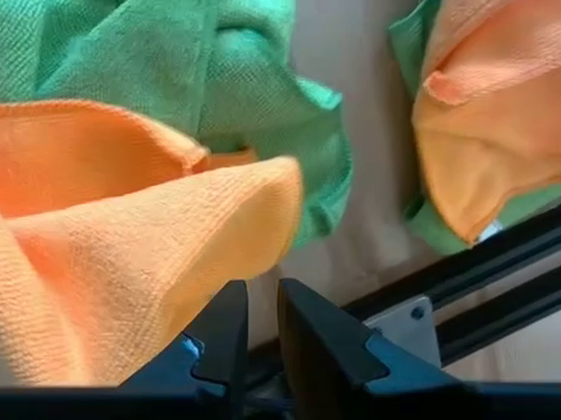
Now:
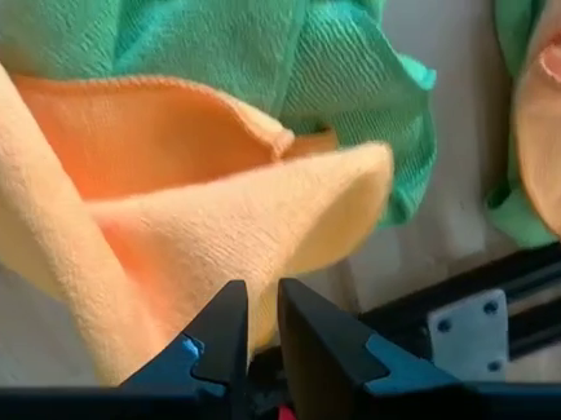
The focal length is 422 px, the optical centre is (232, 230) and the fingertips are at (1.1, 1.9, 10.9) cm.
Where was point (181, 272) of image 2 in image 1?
[96, 278]
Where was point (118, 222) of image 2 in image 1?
[35, 234]
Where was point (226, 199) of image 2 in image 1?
[137, 208]
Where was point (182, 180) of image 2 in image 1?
[100, 195]
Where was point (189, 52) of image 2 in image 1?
[105, 77]
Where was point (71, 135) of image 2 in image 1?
out of view
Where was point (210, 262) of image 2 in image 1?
[121, 267]
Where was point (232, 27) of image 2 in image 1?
[144, 55]
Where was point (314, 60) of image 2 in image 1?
[223, 83]
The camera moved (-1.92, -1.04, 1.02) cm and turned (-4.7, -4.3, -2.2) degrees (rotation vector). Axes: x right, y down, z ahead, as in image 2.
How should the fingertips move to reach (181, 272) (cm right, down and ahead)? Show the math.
Same point in image 1: (96, 278)
Lens distortion: small
Without the rotation = (96, 278) rotated by (4.7, 4.3, 2.2) degrees = (130, 238)
Disparity in x = 130 - 181 = -51 px
Pixels from centre = 130 - 232 = -102 px
Depth = (focal length * move right - pixels from centre * move ahead) / disparity = (422 * (-1.92) - (-102) * 1.02) / (-51) = (-810.24 - (-104.04)) / (-51) = -706.2 / (-51) = 13.8 cm
Right of the camera = (x - centre x) * depth / focal length = (181 - 232) * 13.8 / 422 = -1.7 cm
Down from the camera = (y - centre y) * depth / focal length = (272 - 230) * 13.8 / 422 = 1.4 cm
From the fingertips = (right, down, depth) - fingertips = (-1.7, 1.4, 13.8) - (1.1, 1.9, 10.9) = (-2.8, -0.5, 2.9) cm
Between the fingers? no
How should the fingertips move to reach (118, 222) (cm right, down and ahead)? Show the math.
Same point in image 1: (35, 234)
Lens distortion: small
Without the rotation = (35, 234) rotated by (4.7, 4.3, 2.2) degrees = (72, 193)
Disparity in x = 72 - 118 = -46 px
Pixels from centre = 72 - 232 = -160 px
Depth = (focal length * move right - pixels from centre * move ahead) / disparity = (422 * (-1.92) - (-160) * 1.02) / (-46) = (-810.24 - (-163.2)) / (-46) = -647.04 / (-46) = 14.1 cm
Right of the camera = (x - centre x) * depth / focal length = (118 - 232) * 14.1 / 422 = -3.8 cm
Down from the camera = (y - centre y) * depth / focal length = (222 - 230) * 14.1 / 422 = -0.3 cm
From the fingertips = (right, down, depth) - fingertips = (-3.8, -0.3, 14.1) - (1.1, 1.9, 10.9) = (-4.9, -2.2, 3.2) cm
Between the fingers? no
